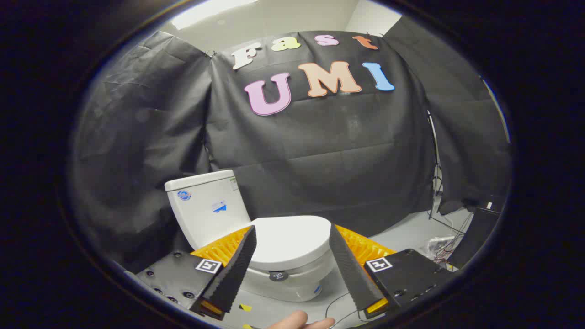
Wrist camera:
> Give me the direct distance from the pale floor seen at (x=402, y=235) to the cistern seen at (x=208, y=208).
42.7 in
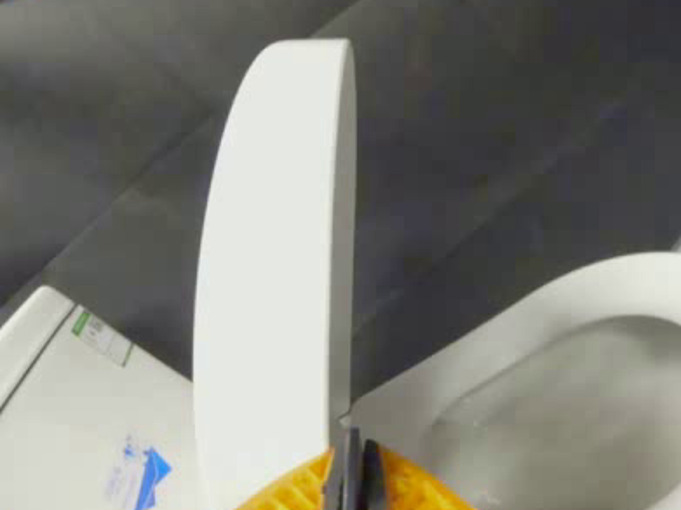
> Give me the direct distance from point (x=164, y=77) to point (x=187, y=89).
1.3 in
